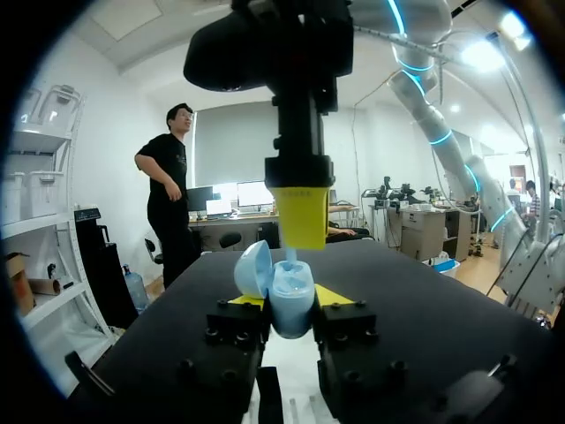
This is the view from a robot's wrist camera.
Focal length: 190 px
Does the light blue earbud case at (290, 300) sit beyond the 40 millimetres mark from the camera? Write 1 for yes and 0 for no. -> 1
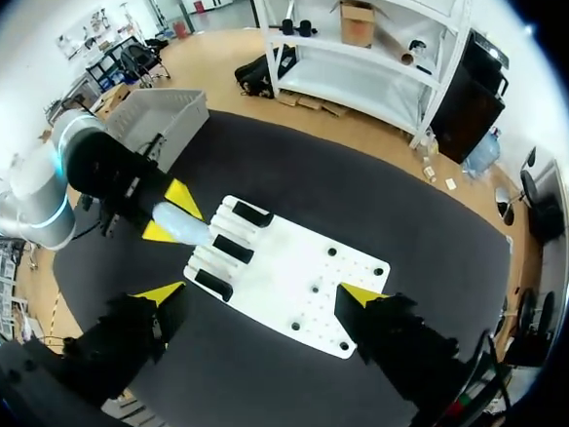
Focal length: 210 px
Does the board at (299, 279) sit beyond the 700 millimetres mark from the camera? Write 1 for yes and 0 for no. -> 0
